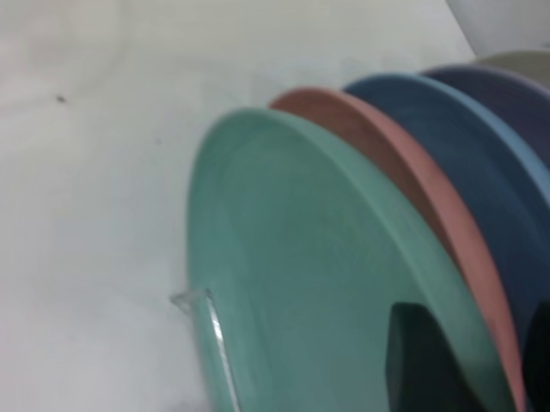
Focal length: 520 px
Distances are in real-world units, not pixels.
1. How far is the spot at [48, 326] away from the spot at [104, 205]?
~8.1 cm
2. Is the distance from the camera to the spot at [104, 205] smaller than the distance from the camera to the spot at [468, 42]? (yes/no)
yes
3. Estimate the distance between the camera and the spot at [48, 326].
~31.0 cm
